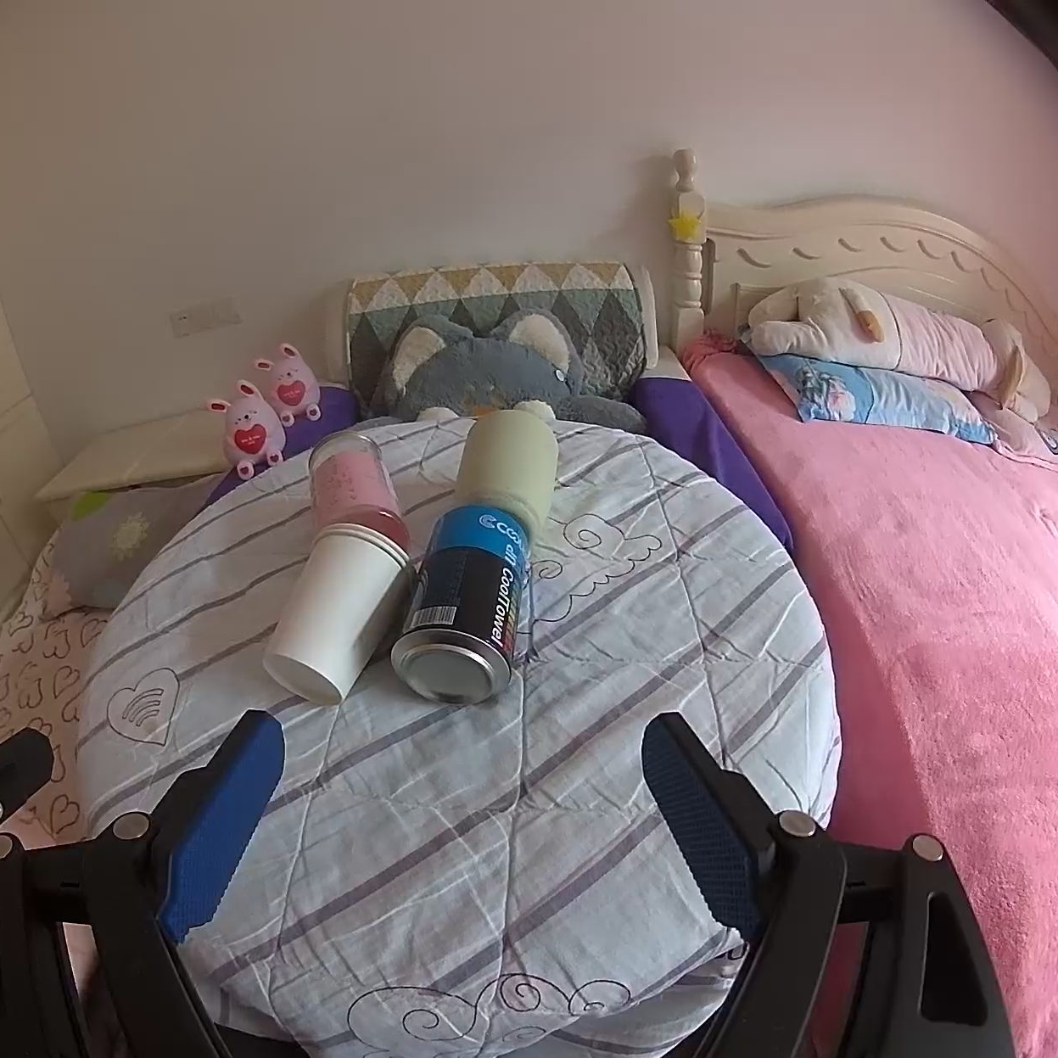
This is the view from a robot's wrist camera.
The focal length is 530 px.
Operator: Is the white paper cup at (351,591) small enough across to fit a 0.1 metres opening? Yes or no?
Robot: Yes.
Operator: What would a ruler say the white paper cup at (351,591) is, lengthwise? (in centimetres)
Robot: 10.6 centimetres.
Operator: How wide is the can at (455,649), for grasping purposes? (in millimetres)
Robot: Around 57 millimetres across.
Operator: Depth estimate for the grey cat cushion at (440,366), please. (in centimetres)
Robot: 97.4 centimetres from the camera.
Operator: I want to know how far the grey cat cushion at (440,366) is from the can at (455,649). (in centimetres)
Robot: ~85.2 centimetres
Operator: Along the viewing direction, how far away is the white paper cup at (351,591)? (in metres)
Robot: Maybe 0.293 metres.
